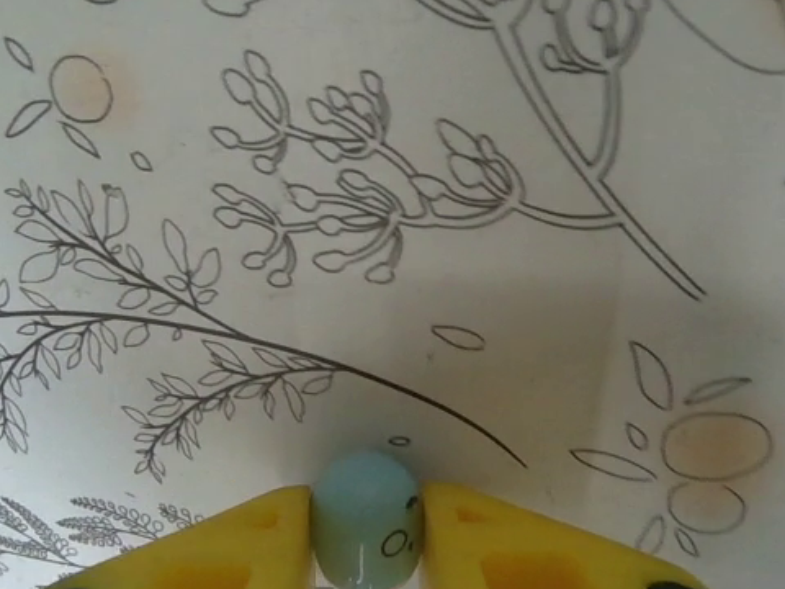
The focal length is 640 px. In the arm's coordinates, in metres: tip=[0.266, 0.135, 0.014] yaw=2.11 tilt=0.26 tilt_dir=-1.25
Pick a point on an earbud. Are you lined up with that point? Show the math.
Earbud: pixel (367, 516)
Going straight down, the gripper lands at: (366, 516)
Error right in the image ~ 0.002 m
Error up in the image ~ 0.005 m
Image right, in the arm's axes = (cos(yaw), sin(yaw)) = (cos(2.11), sin(2.11)) = (-0.513, 0.858)
Image up, in the arm's axes = (-sin(yaw), cos(yaw)) = (-0.858, -0.513)
Move = error right * image right + error up * image up = 0.002 * (-0.513, 0.858) + 0.005 * (-0.858, -0.513) = (-0.005, -0.001) m
Goal = tip + move = (0.266, 0.135) + (-0.005, -0.001) = (0.261, 0.134) m
Length of the move = sqrt((-0.005)**2 + (-0.001)**2) = 0.005 m
Lined up (within 0.02 m)? 0.005 < 0.02, so yes
